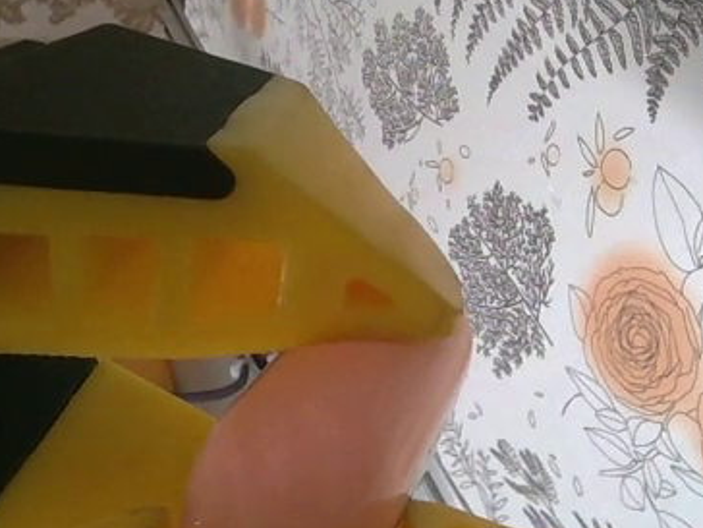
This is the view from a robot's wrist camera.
Quick one: depth of the salmon-pink charging case near <319, 486>, in cm? Round it.
Answer:
About 8 centimeters
Can you tell how far the floral tablecloth near <655, 80> is from the camera, in cm? Round it.
Answer:
About 19 centimeters
Please report the distance between the lens and the point at <252, 105>. Report lengths in cm. Round it.
Answer:
About 9 centimeters
Estimate depth: the point at <518, 26>. Report lengths in cm. Round it.
Answer:
About 23 centimeters
Estimate the camera's range to the point at <56, 312>. Report lengths in cm. Round it.
Answer:
About 8 centimeters
From the camera, how far is the point at <427, 84>, in cm? Round it.
Answer:
About 28 centimeters
